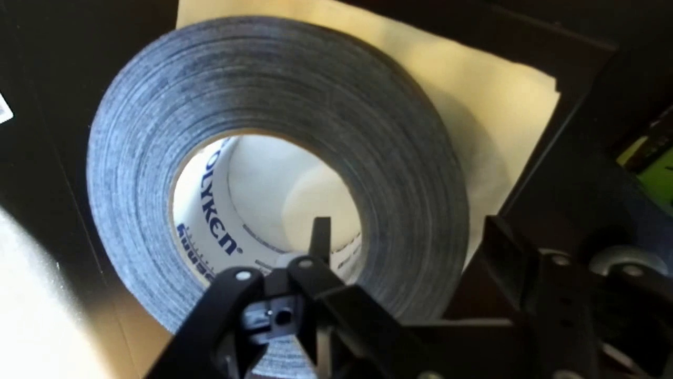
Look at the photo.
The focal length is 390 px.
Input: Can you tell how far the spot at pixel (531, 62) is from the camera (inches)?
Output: 7.7
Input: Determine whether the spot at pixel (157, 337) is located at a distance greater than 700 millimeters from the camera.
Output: no
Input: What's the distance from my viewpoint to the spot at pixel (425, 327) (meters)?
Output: 0.095
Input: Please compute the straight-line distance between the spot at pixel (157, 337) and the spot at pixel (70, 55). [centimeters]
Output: 27.8
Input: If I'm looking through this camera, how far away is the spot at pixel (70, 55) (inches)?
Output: 11.5
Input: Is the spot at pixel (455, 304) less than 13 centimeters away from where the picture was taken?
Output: no
